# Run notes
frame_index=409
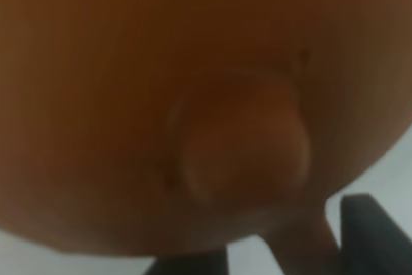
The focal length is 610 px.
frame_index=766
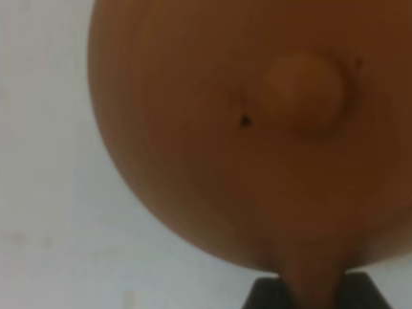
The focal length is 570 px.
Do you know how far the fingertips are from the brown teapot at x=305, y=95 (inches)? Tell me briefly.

roughly 2.0 inches

